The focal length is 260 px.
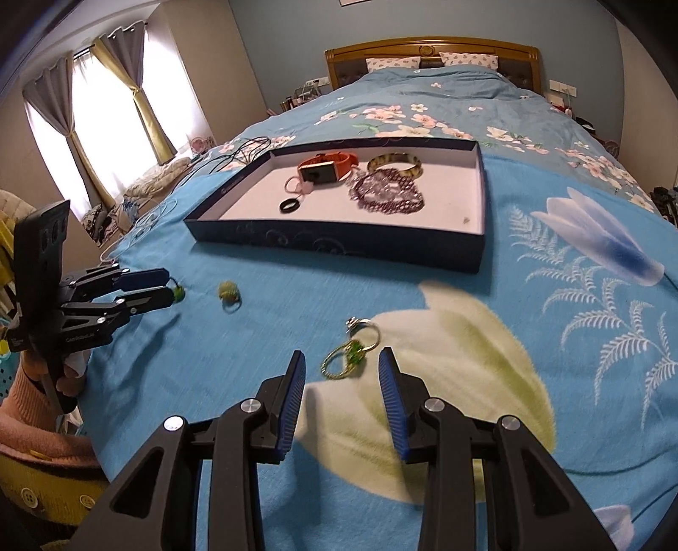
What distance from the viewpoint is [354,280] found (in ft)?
0.575

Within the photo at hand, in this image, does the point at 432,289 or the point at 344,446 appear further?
the point at 432,289

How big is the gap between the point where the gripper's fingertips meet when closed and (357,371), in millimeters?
10

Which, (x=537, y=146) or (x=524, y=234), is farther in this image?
(x=537, y=146)

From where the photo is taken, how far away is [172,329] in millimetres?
186

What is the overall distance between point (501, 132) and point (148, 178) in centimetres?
247.8

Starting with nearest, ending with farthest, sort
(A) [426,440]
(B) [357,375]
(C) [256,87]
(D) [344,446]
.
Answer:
(A) [426,440] → (D) [344,446] → (B) [357,375] → (C) [256,87]

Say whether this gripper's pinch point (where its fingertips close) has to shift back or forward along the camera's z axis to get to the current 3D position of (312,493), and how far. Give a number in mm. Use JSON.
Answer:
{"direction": "back", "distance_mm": 35}

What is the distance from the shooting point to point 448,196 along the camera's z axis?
0.215m

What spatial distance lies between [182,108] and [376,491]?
299.7 centimetres

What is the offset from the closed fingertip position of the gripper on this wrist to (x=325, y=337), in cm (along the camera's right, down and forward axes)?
(-1.0, -1.1, 2.2)

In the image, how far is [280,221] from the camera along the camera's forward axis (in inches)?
7.43

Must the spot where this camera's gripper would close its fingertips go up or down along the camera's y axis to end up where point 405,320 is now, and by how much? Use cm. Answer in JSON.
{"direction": "up", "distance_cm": 2.1}

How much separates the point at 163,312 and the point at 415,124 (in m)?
0.661

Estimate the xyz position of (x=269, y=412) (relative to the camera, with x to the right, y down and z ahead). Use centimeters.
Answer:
(-2.3, 3.9, 7.7)

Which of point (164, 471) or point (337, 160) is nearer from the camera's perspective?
point (164, 471)

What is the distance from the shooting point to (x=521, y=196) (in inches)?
7.62

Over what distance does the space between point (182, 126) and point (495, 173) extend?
2.895 m

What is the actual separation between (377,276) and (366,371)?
0.067 m

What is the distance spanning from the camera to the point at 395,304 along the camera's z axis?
155 mm

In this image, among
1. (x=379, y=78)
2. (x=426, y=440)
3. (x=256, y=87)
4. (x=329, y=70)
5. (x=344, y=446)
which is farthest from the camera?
(x=256, y=87)

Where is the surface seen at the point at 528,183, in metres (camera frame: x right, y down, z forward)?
(0.198, -0.116, 0.203)

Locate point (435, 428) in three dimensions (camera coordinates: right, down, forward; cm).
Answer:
(2.9, 4.1, 6.9)

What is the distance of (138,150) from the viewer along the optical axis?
164.3cm

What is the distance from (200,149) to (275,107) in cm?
97.5

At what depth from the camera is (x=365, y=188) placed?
9.08 inches

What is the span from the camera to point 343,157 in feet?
0.950
